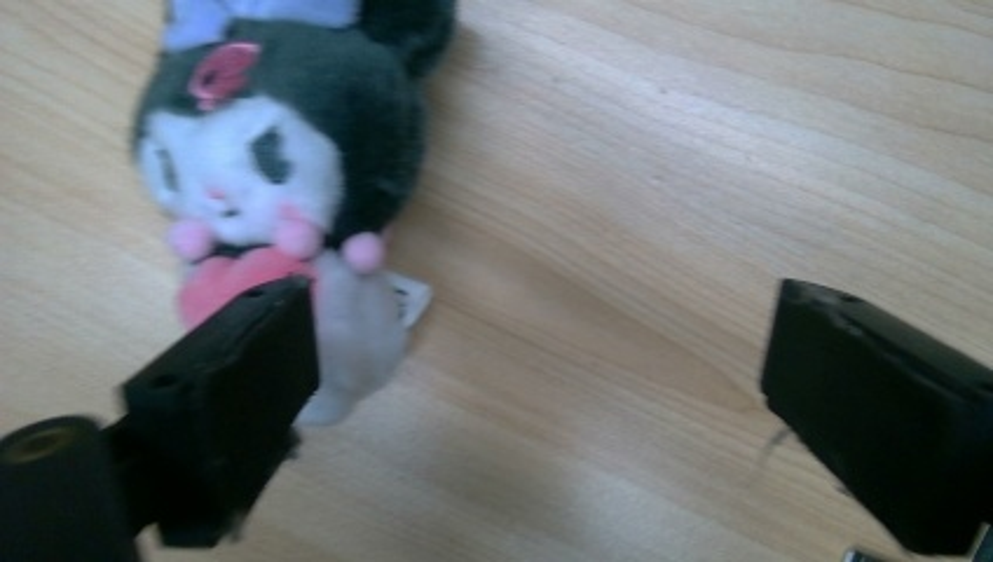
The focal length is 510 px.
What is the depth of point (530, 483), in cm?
16.3
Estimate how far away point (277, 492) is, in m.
0.16
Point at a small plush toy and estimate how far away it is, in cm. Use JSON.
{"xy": [277, 139], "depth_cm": 10.8}
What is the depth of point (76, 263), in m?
0.16
